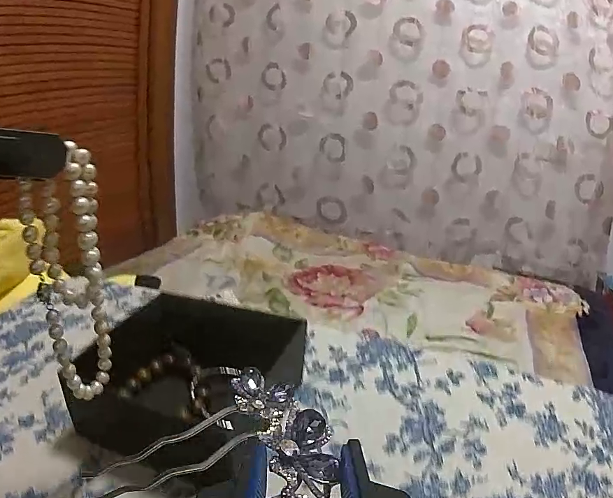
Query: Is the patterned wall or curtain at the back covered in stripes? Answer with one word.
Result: No
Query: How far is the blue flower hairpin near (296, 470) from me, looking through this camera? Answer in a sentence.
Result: The distance from the camera to the blue flower hairpin near (296, 470) comes out to 11.4 cm.
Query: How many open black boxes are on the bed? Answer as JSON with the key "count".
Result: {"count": 1}
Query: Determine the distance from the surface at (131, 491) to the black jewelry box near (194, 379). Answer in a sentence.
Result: distance from the surface at (131, 491) to the black jewelry box near (194, 379) is roughly 9.5 cm
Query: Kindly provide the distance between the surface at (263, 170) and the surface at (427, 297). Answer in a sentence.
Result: The segment joining the surface at (263, 170) and the surface at (427, 297) has a length of 134.8 cm.
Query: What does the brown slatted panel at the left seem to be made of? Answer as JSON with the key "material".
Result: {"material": "wood"}
